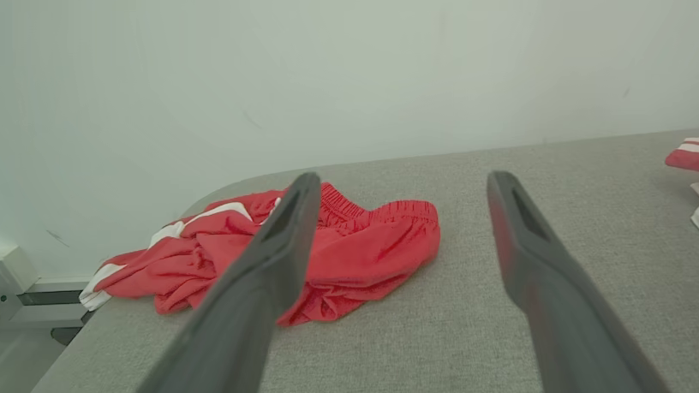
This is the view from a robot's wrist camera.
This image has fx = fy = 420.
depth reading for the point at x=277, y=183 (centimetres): 55
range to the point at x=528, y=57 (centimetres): 58
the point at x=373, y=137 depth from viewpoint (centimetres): 68
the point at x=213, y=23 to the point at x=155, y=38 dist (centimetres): 10
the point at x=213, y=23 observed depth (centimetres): 63
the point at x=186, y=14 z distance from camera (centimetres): 63
